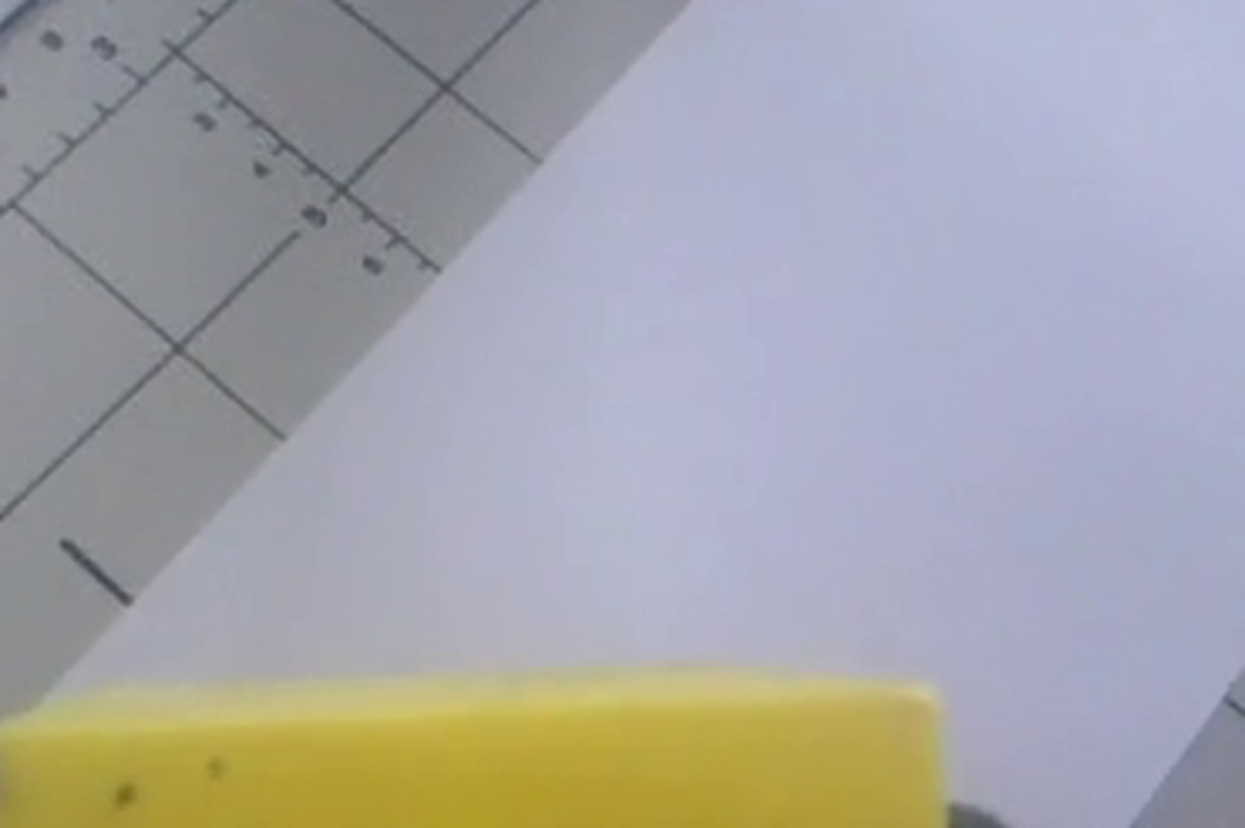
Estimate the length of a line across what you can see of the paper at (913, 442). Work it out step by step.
Physical size ≈ 10.8 cm
Edges: (582, 133), (1207, 716)
Size in the image = √((1207 − 582)² + (716 − 133)²) = 855 px
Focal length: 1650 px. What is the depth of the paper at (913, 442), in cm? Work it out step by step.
Distance from the camera = focal length × physical size ÷ size in the image = 1650 × 10.8 ÷ 855 = 20.8 cm
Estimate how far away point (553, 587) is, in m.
0.202
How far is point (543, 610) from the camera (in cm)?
20.1
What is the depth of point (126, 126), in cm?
22.2
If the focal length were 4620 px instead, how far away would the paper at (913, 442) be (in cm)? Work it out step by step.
Distance from the camera = focal length × physical size ÷ size in the image = 4620 × 10.8 ÷ 855 = 58.4 cm
